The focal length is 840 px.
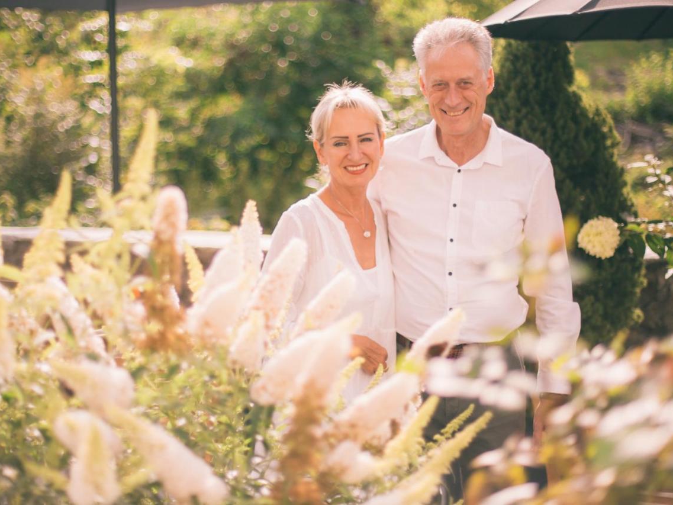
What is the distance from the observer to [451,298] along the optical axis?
95.2 inches

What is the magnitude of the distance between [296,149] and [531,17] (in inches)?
273

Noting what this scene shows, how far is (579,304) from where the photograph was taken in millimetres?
3868

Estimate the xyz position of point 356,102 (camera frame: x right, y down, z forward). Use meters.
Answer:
(0.06, -0.43, 2.39)

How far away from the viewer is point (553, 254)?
101 centimetres

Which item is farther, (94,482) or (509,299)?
(509,299)

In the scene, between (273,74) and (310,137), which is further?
(273,74)

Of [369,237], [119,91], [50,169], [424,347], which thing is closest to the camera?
[424,347]

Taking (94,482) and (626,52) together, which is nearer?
(94,482)

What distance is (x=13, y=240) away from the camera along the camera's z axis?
177 inches

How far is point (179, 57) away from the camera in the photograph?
10244 millimetres

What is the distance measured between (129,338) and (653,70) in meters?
10.8

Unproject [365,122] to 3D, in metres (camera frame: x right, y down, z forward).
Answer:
(0.08, -0.37, 2.39)

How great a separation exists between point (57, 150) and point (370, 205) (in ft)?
19.6

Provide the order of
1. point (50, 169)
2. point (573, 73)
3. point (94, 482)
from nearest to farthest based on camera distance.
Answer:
point (94, 482), point (573, 73), point (50, 169)

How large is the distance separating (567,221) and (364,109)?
1.44 m

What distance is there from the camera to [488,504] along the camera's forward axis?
0.88 meters

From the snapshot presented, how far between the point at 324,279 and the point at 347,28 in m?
8.55

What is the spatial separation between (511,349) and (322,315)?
1.52 metres

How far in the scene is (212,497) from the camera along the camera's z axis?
2.86ft

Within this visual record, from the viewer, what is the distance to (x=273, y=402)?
1.02 m

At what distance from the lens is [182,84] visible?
1003cm

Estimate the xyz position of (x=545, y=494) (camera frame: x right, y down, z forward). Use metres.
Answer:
(0.22, 0.26, 0.90)
